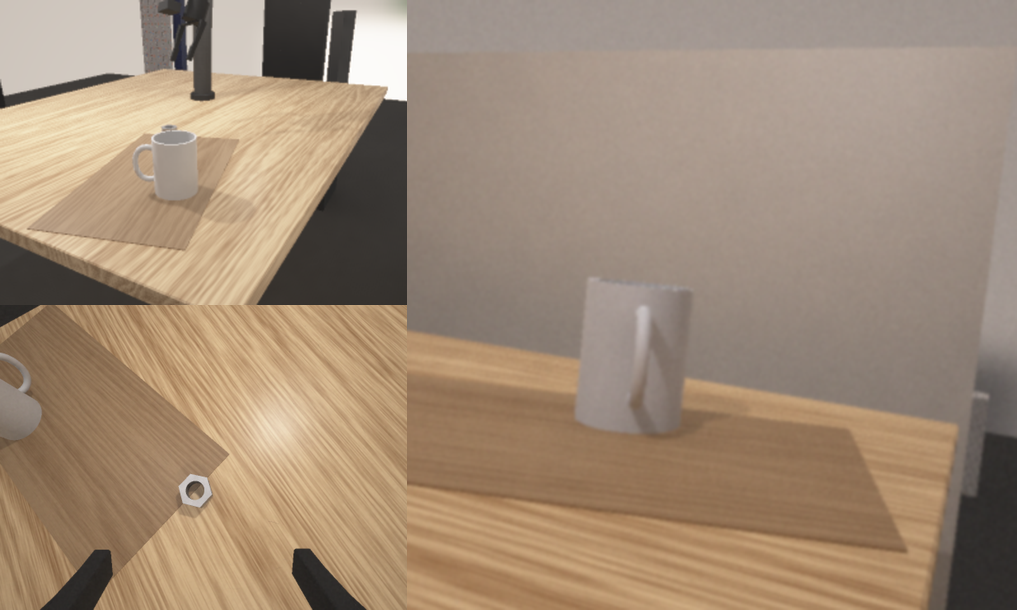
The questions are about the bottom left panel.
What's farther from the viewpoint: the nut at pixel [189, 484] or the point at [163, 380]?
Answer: The point at [163, 380].
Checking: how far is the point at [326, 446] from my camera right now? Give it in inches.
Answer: About 11.5 in.
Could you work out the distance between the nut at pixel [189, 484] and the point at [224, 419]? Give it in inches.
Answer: About 4.3 in.
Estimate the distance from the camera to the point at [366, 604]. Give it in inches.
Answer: About 9.5 in.
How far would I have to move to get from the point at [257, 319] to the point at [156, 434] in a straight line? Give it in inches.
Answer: About 10.1 in.
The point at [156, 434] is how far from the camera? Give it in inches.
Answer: About 12.9 in.
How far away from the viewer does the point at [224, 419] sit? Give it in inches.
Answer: About 12.7 in.
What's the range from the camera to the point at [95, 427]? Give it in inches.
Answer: About 13.5 in.
